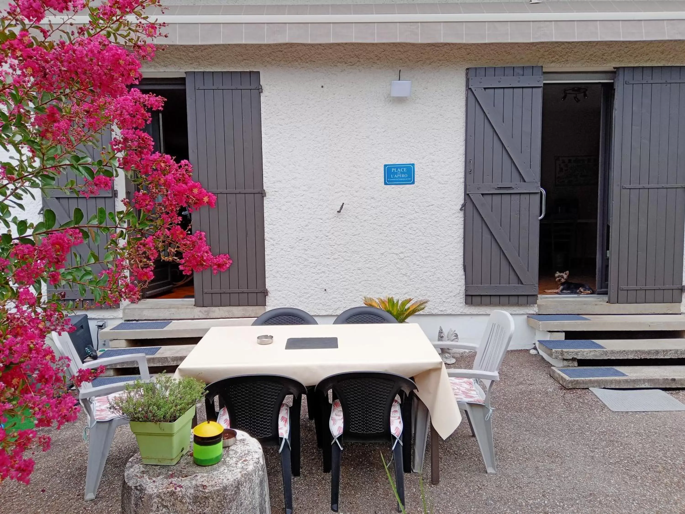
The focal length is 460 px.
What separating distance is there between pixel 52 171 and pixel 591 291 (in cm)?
568

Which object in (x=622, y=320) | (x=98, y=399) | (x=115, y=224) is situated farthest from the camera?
(x=622, y=320)

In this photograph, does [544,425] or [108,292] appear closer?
[108,292]

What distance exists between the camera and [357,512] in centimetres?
239

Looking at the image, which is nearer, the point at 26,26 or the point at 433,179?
the point at 26,26

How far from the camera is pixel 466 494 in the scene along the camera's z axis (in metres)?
2.52

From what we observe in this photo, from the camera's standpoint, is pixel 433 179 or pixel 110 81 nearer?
pixel 110 81

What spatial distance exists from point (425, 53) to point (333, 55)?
93 cm

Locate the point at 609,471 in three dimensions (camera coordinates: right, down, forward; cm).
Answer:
(159, 127, 273)

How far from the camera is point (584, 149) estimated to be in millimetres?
8633

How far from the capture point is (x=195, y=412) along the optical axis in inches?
87.6

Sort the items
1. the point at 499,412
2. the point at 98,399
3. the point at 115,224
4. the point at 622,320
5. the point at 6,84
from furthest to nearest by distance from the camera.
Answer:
the point at 622,320
the point at 499,412
the point at 98,399
the point at 115,224
the point at 6,84

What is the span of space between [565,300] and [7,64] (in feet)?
16.7

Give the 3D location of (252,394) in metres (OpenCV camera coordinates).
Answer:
(-0.46, 0.71, 2.36)

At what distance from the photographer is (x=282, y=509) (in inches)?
95.4

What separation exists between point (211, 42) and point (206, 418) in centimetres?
337

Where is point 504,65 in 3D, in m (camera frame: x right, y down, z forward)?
(1.66, -1.97, 4.71)

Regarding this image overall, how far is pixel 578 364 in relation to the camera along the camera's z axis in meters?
4.40

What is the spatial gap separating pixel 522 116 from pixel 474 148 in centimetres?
58

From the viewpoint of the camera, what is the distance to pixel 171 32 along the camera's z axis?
429 cm

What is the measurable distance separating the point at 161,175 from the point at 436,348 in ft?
11.2

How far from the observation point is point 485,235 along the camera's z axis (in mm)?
4828

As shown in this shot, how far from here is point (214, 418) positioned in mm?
2652
